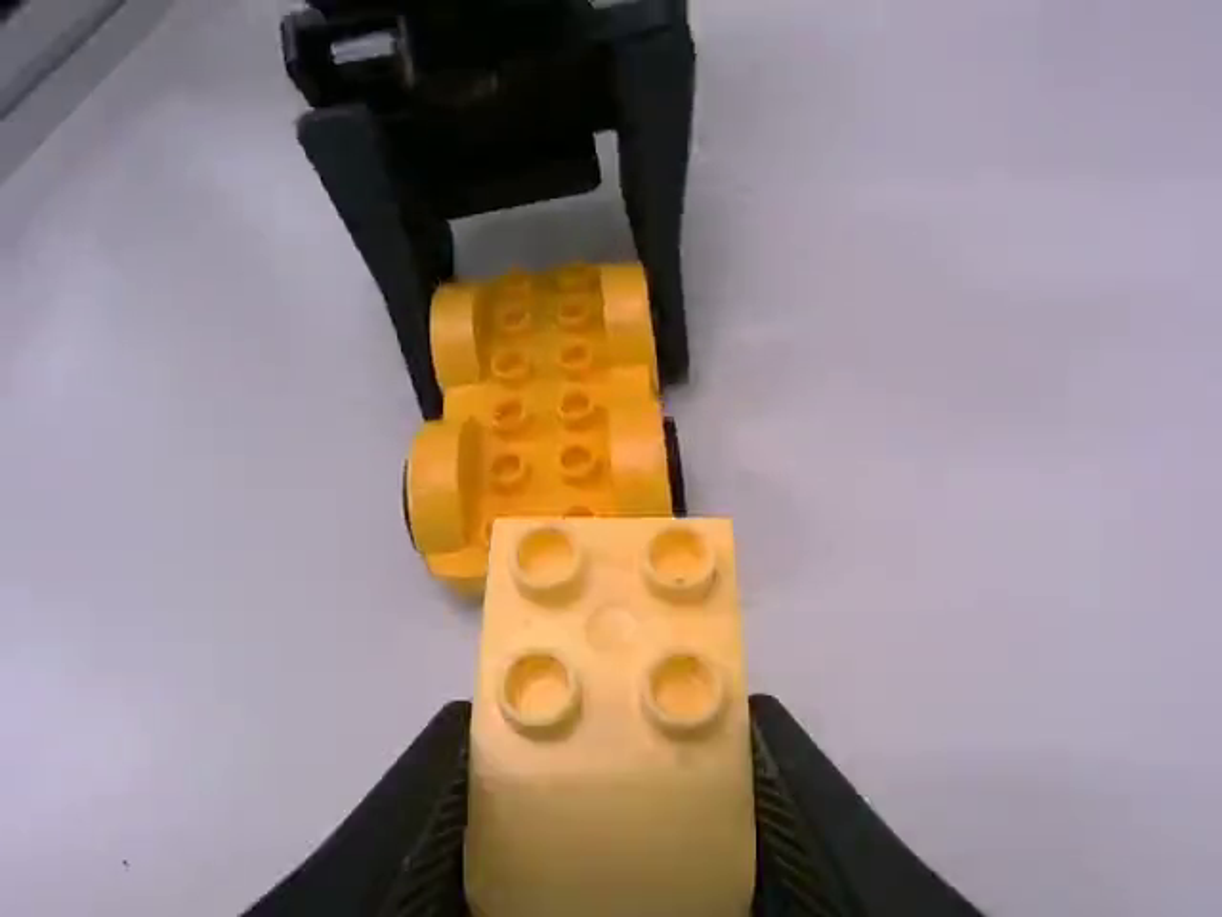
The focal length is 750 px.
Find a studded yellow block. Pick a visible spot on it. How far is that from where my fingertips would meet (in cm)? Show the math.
Where the fingertips would meet: at (618, 742), depth ≈ 9.5 cm
Studded yellow block: at (608, 807), depth ≈ 8.0 cm
Ahead = object depth − fingertip depth = 8.0 − 9.5 = -1.5 cm
Right of the fingertips ≈ -0.1 cm
Down from the fingertips ≈ 0.2 cm
Total distance = √(ahead² + right² + down²) = √((-1.5)² + (-0.1)² + 0.2²) = 1.5 cm
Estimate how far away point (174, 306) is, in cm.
25.8
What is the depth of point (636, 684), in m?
0.086
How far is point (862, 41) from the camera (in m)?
0.308
